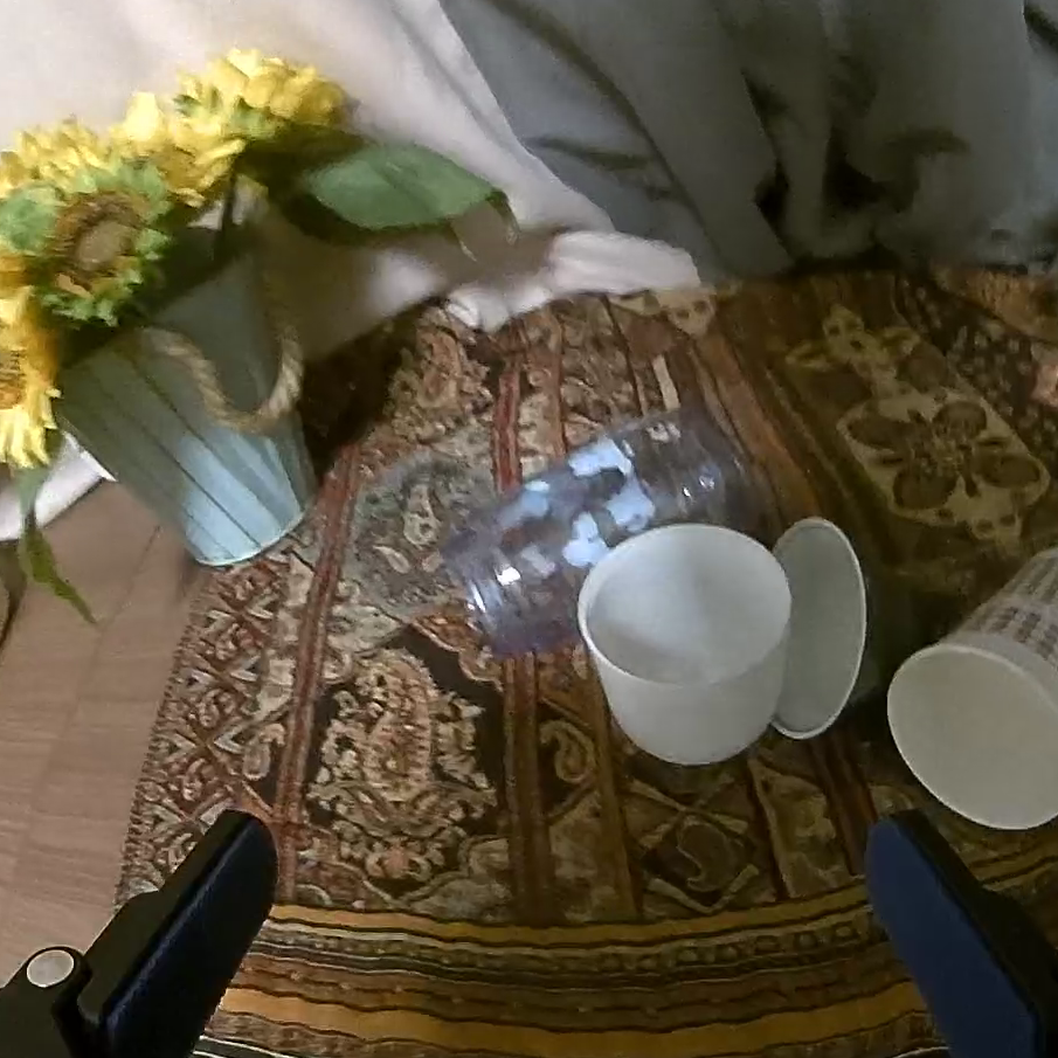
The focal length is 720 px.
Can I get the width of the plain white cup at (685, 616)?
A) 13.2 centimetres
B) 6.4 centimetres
B) 6.4 centimetres
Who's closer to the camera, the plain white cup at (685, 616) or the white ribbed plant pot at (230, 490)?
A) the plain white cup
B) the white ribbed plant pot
A) the plain white cup
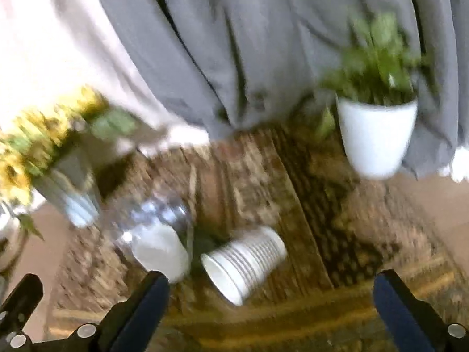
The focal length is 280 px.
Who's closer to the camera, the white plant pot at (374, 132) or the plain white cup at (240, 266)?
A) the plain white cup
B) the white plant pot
A) the plain white cup
